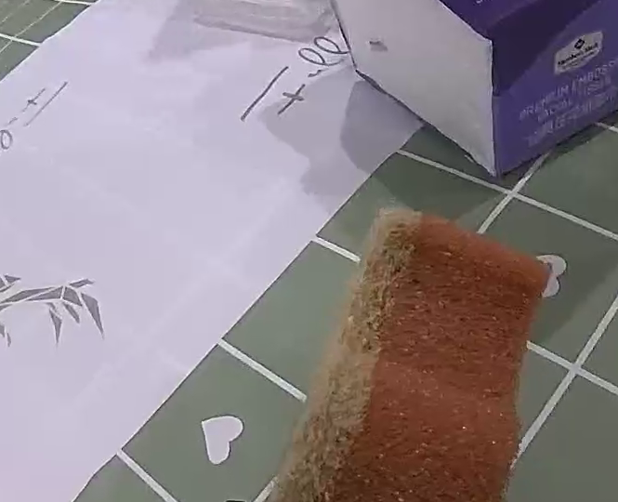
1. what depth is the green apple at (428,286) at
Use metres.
I can't spot any green apple.
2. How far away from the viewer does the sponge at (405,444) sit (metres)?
0.097 metres.
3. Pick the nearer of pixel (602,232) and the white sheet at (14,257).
Pixel (602,232).
